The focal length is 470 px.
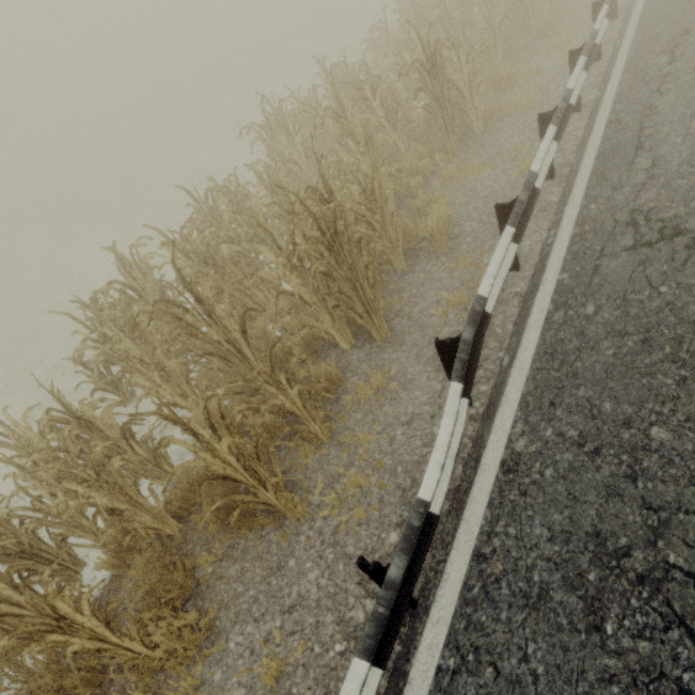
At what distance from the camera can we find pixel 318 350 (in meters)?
6.13

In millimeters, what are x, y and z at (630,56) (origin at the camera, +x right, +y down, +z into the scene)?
(4868, -4945, 7979)

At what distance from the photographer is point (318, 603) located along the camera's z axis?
373cm

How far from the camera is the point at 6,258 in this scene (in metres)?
19.3

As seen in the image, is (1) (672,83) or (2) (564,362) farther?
(1) (672,83)

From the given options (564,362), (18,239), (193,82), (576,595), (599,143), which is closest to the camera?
(576,595)

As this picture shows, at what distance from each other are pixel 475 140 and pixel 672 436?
6.85 meters

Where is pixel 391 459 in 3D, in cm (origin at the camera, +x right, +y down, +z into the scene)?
(44, 110, 443)

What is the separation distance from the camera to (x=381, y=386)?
5107 mm

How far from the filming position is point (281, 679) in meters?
3.43

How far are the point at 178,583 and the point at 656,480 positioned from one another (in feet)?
13.3

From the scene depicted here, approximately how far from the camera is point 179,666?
12.4ft

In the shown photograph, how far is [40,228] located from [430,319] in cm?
2054

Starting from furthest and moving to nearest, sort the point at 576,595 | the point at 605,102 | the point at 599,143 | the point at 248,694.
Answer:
the point at 605,102, the point at 599,143, the point at 248,694, the point at 576,595

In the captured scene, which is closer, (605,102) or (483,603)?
(483,603)

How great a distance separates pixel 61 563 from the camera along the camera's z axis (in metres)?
5.35

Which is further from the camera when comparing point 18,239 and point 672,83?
point 18,239

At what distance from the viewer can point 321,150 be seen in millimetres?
11570

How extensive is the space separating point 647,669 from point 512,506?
4.22ft

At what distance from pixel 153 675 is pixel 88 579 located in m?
2.08
